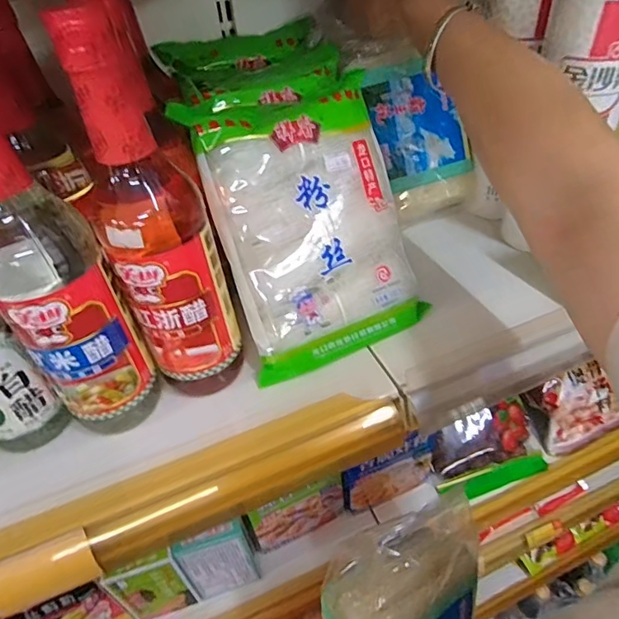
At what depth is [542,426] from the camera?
0.60 metres

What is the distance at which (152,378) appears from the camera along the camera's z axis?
1.151 ft

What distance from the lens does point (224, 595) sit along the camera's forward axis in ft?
1.69

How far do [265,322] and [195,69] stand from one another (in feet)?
0.84

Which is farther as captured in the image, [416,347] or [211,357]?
[416,347]

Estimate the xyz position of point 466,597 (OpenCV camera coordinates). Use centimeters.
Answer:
(11.7, 21.4, 35.6)

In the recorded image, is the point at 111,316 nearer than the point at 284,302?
Yes

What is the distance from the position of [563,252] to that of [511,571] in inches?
33.02

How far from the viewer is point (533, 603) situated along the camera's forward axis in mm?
964

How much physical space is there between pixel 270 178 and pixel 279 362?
0.444 feet

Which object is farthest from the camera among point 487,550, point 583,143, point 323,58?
point 487,550

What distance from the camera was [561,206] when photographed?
26.1cm

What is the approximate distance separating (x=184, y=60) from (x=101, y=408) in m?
0.33

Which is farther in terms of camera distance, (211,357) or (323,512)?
(323,512)

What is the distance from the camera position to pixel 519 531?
2.355 feet

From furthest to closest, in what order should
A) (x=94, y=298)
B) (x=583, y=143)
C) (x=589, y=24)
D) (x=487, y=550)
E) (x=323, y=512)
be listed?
(x=487, y=550) → (x=323, y=512) → (x=589, y=24) → (x=94, y=298) → (x=583, y=143)

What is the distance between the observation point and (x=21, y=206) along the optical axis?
25.4cm

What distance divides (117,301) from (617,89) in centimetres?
38.8

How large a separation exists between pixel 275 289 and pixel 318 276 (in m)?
0.03

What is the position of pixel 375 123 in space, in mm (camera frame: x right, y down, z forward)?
(61, -172, 444)

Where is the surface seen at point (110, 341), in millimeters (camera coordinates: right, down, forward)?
(-126, 20, 303)

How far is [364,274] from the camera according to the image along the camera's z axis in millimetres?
373

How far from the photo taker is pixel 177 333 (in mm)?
319
